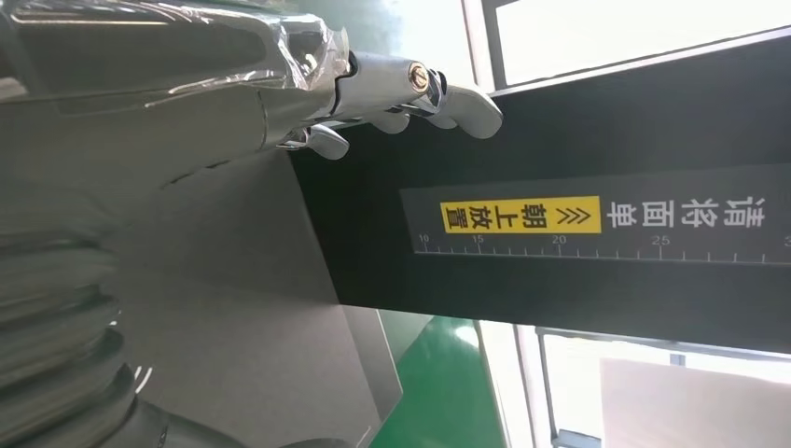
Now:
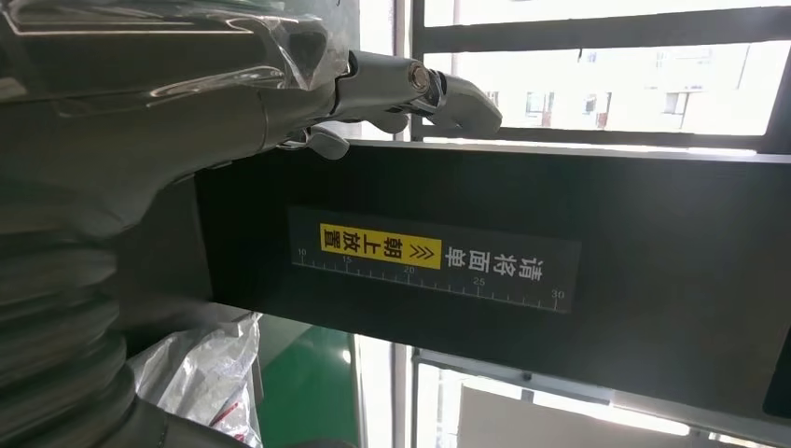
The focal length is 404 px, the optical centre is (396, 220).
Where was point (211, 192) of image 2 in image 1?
[316, 191]
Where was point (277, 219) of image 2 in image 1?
[390, 207]
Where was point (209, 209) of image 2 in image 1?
[318, 209]
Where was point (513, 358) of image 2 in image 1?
[725, 335]
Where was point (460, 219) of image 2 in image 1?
[623, 165]
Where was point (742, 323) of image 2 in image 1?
out of view
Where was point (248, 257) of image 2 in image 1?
[366, 253]
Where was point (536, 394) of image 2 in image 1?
[689, 357]
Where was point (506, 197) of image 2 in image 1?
[693, 120]
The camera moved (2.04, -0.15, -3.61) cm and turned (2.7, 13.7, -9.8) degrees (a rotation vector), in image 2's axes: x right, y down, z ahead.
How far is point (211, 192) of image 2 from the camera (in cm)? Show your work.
Match in image 1: (316, 191)
Lens distortion: small
Without the rotation = (316, 191) rotated by (-2.7, -13.7, 9.8) degrees = (215, 186)
Parallax in y = 186 - 192 = -6 px, too small to triangulate
Estimated depth ≈ 29.6 cm
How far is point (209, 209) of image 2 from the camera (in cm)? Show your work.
Match in image 1: (318, 209)
Lens distortion: small
Without the rotation = (318, 209) rotated by (-2.7, -13.7, 9.8) degrees = (213, 205)
Parallax in x = 213 - 209 = 4 px, too small to triangulate
Estimated depth ≈ 30.1 cm
